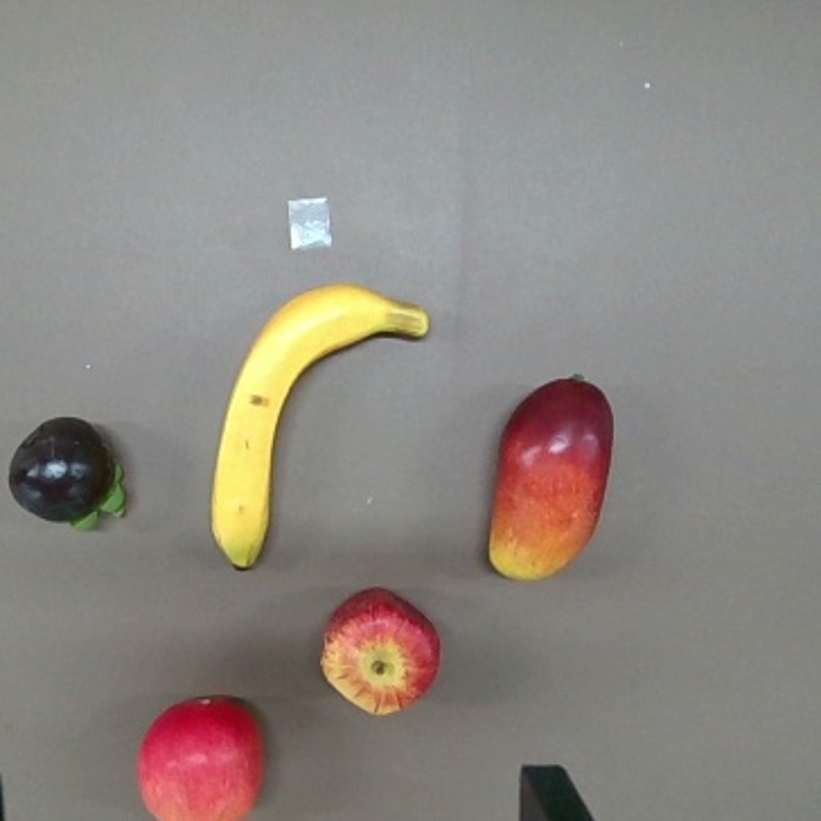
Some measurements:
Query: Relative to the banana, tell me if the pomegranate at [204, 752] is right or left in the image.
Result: left
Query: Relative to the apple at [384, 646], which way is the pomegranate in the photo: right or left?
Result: left
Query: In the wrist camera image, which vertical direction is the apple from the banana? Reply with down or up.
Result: down
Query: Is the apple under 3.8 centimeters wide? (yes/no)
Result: No.
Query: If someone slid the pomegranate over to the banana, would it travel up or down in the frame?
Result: up
